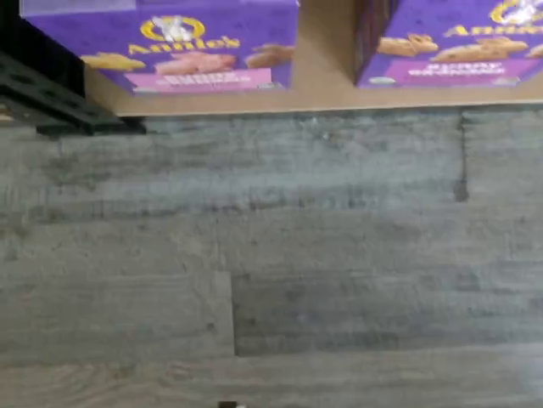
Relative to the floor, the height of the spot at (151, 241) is 0 centimetres.
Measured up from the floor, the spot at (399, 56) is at 16 centimetres.
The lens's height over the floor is 52 centimetres.
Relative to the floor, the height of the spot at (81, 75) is 8 centimetres.
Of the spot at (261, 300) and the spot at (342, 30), the spot at (261, 300) is lower.
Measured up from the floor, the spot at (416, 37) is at 20 centimetres.
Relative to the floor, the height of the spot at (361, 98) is 7 centimetres.
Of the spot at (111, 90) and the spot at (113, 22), the spot at (111, 90) is lower.
